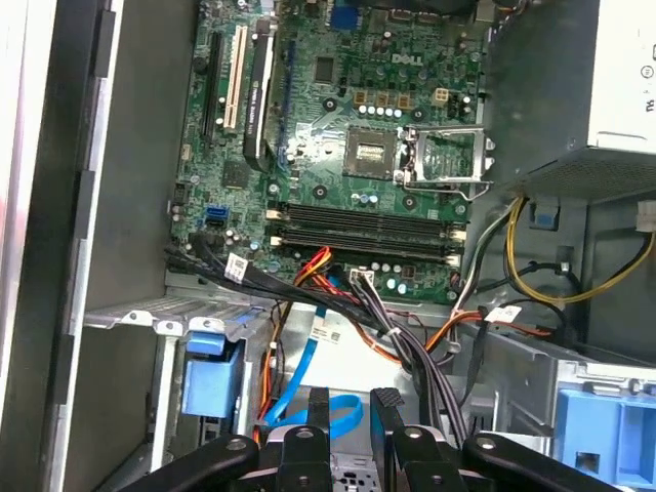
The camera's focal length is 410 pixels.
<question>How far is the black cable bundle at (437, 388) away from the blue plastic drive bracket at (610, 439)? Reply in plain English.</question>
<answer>About 9 centimeters, straight-line.</answer>
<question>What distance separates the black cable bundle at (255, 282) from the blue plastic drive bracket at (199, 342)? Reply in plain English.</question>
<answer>Close to 8 centimeters.</answer>
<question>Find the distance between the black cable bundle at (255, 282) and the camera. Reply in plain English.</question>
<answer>The depth is 26 centimeters.</answer>
